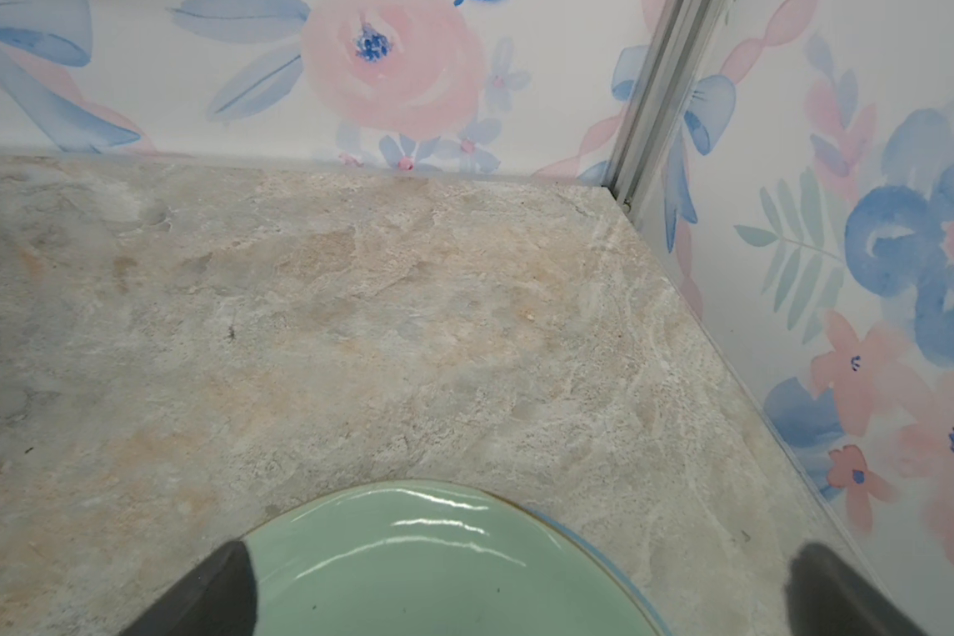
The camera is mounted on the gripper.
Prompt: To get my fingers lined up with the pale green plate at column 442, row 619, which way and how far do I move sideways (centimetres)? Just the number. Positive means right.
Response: -2.9

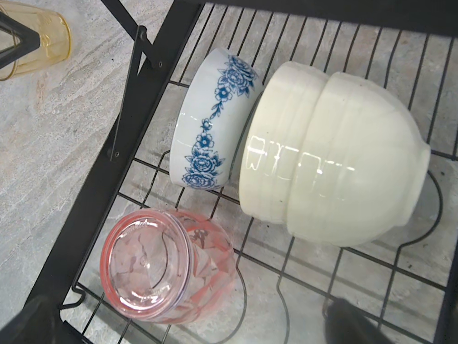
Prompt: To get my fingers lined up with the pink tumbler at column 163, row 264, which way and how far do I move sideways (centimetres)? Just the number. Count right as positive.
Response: -1.4

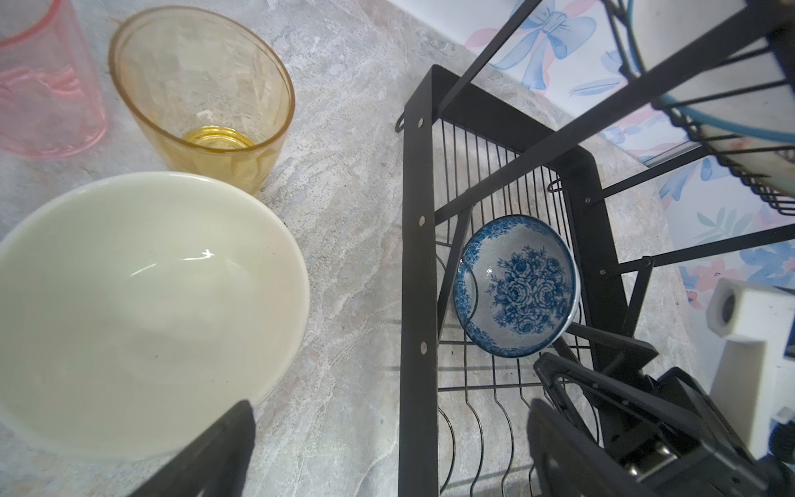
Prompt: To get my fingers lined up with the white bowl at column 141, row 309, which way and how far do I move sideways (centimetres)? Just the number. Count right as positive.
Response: -13.5

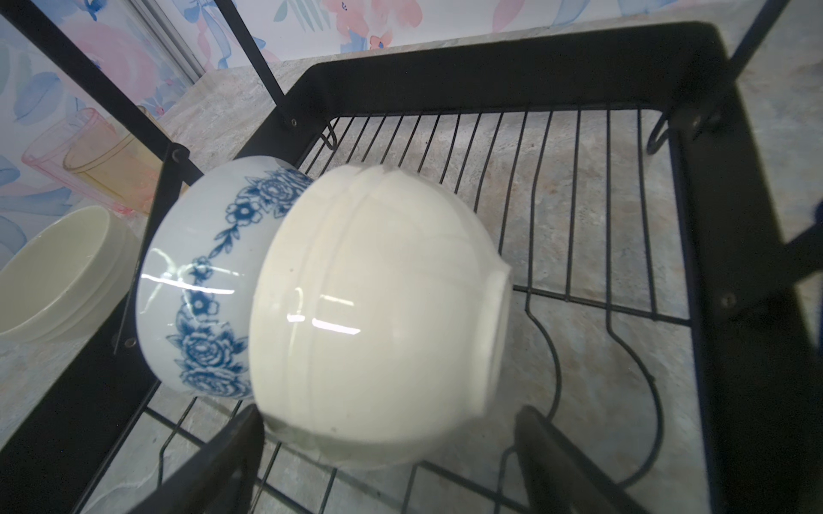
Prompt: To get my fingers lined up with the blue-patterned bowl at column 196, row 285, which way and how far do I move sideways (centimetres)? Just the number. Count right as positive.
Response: -6.4

